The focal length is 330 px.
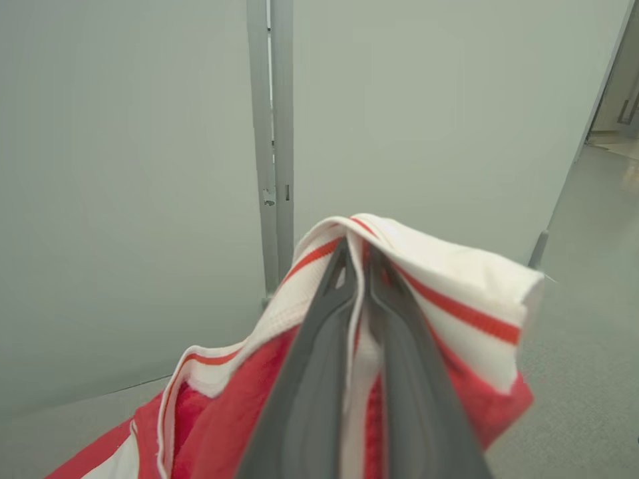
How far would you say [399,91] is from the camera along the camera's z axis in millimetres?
661

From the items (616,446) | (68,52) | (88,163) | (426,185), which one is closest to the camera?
(616,446)

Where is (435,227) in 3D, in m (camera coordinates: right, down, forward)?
(0.328, -0.034, 0.890)

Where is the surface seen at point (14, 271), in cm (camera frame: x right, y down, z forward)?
(-49.8, 5.3, 56.1)

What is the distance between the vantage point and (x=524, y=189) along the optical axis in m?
0.966

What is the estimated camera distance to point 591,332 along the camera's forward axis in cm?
51.5

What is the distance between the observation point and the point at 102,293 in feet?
2.075

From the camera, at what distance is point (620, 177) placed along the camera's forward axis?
2810mm

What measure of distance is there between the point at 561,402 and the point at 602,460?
2.98 inches

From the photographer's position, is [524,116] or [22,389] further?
[524,116]

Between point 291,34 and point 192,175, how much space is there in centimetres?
30.0

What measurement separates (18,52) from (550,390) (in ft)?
2.781

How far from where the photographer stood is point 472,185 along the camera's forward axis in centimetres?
87.2

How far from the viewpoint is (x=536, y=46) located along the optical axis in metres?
0.725

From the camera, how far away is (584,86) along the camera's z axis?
33.36 inches

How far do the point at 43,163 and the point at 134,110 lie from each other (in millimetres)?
154

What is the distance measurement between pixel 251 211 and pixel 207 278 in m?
0.171

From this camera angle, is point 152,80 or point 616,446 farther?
point 152,80

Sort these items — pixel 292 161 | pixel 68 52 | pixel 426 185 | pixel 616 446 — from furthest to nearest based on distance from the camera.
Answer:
pixel 426 185, pixel 292 161, pixel 68 52, pixel 616 446

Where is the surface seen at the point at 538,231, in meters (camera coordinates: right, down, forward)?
(0.804, -0.028, 1.110)

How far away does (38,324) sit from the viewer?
617 millimetres

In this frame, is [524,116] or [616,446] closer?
[616,446]

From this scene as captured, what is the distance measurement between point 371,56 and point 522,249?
0.917 meters
